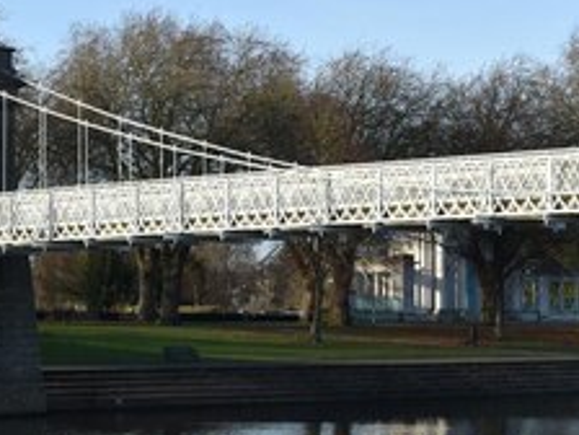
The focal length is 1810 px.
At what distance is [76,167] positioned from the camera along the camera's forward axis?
70627mm

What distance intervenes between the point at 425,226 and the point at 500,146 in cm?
3462

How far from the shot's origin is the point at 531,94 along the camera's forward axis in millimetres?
76659

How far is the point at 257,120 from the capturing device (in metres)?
72.3

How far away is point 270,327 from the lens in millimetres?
77258

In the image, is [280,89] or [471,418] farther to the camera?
[280,89]

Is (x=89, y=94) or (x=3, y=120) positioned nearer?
(x=3, y=120)

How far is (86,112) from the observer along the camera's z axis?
6878cm

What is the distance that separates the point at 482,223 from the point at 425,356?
2736 centimetres

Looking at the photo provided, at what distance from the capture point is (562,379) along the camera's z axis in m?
62.5

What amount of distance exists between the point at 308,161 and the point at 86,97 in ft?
30.4

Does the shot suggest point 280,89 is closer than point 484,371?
No

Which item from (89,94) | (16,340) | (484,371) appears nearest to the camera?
(16,340)

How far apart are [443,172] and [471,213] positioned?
145 cm

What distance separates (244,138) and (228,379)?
19494mm

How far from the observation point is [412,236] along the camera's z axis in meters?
78.6

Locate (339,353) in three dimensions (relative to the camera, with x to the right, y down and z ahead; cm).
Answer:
(181, 488, 6527)

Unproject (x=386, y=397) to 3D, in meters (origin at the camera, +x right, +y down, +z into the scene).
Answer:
(3.05, 5.67, 57.28)

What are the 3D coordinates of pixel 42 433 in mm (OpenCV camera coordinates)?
(-5999, 5251, 43673)

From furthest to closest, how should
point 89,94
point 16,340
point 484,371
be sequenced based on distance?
point 89,94
point 484,371
point 16,340

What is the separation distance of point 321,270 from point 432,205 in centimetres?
3269

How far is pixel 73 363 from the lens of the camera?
186ft

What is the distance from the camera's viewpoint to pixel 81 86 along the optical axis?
7216cm
